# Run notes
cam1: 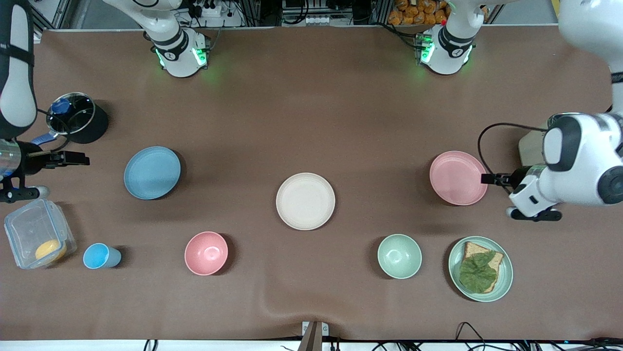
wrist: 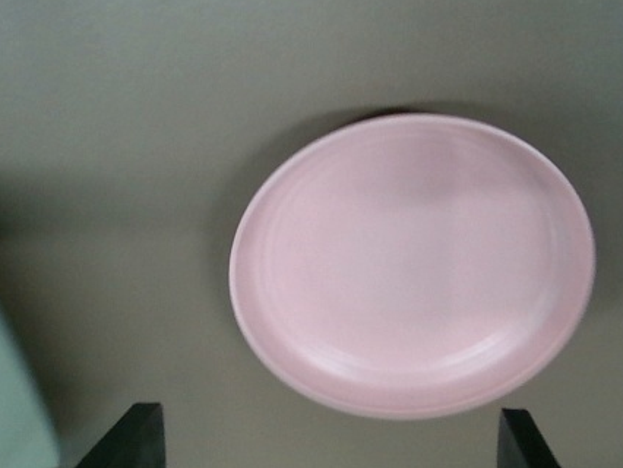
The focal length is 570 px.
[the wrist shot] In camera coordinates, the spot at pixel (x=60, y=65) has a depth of 27.8 cm.
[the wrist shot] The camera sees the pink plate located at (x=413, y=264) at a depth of 32.0 cm.
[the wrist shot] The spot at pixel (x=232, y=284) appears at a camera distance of 31.2 cm.
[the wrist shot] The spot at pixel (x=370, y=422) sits 39.3 cm from the camera.
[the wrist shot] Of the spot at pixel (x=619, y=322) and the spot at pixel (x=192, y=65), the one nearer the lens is the spot at pixel (x=192, y=65).
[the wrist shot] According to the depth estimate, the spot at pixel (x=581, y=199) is 29.9 cm from the camera.
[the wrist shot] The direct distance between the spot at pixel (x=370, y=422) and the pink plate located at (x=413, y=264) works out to 13.6 cm.
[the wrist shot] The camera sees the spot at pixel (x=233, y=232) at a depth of 32.1 cm.
